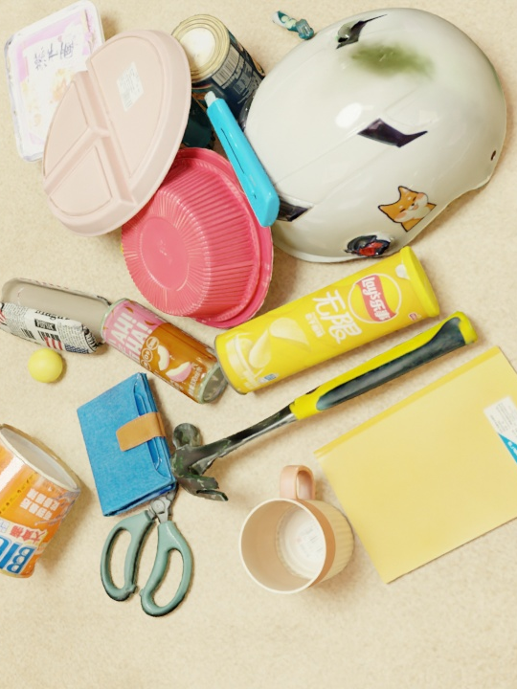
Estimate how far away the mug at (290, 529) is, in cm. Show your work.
Edge pixels: (282, 470), (349, 562)
Real size parallel to the image plane ≈ 10.8 cm
Apparent size = √((349 − 282)² + (562 − 470)²) = 114 px
Focal length ≈ 880 px
Distance = focal length × real size ÷ apparent size = 880 × 10.8 ÷ 114 = 83.4 cm
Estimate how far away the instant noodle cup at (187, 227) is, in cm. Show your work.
Edge pixels: (196, 148), (197, 322)
Real size parallel to the image plane ≈ 17.8 cm
Apparent size = √((197 − 196)² + (322 − 148)²) = 174 px
Distance = focal length × real size ÷ apparent size = 880 × 17.8 ÷ 174 = 90.0 cm
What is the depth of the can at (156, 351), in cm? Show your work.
Edge pixels: (108, 312), (225, 389)
Real size parallel to the image plane ≈ 15.1 cm
Apparent size = √((225 − 108)² + (389 − 312)²) = 140 px
Distance = focal length × real size ÷ apparent size = 880 × 15.1 ÷ 140 = 94.9 cm
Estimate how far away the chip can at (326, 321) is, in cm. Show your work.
Edge pixels: (220, 363), (429, 278)
Real size parallel to the image plane ≈ 22.3 cm
Apparent size = √((429 − 220)² + (363 − 278)²) = 226 px
Distance = focal length × real size ÷ apparent size = 880 × 22.3 ÷ 226 = 86.8 cm
